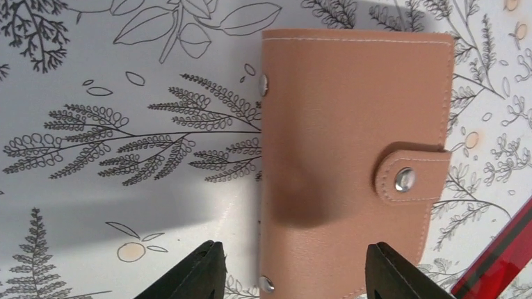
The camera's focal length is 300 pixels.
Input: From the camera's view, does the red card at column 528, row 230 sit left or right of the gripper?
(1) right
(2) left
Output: 1
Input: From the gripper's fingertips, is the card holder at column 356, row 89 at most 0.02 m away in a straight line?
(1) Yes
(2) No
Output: 2
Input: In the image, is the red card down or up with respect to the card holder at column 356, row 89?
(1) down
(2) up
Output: 1
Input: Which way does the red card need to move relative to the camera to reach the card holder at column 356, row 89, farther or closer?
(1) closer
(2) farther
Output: 1
